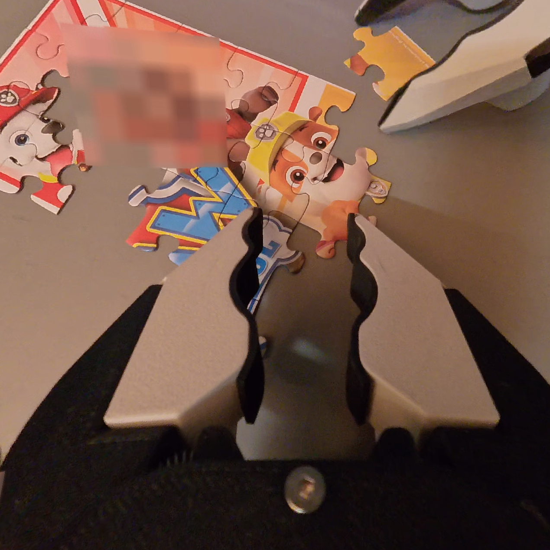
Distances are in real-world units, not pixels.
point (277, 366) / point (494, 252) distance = 0.113 m
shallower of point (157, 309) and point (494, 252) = point (157, 309)
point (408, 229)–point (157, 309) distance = 0.117 m
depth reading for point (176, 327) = 0.085 m
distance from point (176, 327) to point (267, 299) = 0.071 m
